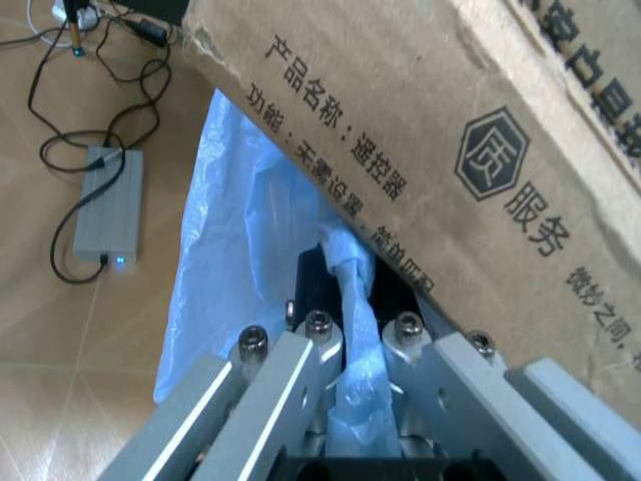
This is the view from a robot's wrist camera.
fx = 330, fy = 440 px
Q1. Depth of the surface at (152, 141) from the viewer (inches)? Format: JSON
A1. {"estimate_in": 39.4}

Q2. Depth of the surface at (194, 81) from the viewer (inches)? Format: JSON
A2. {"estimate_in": 45.1}

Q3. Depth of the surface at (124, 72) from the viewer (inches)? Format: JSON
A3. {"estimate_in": 41.8}

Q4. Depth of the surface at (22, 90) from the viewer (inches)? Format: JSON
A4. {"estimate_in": 36.1}

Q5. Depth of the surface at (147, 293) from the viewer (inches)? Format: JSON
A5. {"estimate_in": 32.8}

